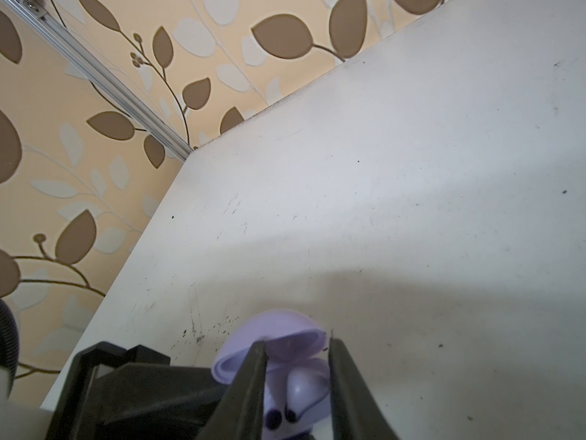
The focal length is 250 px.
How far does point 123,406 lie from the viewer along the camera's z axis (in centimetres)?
10.2

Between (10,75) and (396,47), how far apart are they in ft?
2.338

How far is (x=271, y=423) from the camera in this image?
96 millimetres

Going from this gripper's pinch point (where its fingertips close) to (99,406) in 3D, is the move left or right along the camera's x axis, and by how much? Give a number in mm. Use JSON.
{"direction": "left", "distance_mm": 80}

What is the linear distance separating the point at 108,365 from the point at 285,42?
51.8 centimetres

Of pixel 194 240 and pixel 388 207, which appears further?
pixel 194 240

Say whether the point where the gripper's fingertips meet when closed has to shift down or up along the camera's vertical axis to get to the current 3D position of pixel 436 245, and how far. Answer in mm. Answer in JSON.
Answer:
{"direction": "up", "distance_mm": 31}

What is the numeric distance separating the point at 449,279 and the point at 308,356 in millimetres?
112

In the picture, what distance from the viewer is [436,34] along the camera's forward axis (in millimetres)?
318

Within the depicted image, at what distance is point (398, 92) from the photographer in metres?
0.297

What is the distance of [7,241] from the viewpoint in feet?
1.477

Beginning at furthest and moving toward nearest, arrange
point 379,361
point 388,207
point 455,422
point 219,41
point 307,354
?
point 219,41 → point 388,207 → point 379,361 → point 455,422 → point 307,354

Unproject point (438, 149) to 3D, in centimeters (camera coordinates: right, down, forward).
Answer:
(13.2, -6.0, 21.9)

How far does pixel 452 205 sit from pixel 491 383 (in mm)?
109

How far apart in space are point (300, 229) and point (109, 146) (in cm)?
58.8

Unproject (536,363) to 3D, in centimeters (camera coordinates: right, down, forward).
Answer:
(12.0, 6.6, 12.1)

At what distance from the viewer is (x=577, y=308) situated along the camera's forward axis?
12.2 centimetres

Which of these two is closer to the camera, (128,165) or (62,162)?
(62,162)

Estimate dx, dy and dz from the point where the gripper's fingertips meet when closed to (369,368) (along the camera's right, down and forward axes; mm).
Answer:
(50, 42, 66)

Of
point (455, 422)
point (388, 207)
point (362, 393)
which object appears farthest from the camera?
point (388, 207)

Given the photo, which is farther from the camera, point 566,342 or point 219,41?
point 219,41

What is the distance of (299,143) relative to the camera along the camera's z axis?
0.371m

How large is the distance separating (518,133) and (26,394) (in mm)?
769

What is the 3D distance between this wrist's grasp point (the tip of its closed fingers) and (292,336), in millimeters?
6

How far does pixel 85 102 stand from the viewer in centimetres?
57.2

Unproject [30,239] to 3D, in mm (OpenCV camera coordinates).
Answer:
(-494, 35, 474)

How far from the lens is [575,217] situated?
13.9 cm
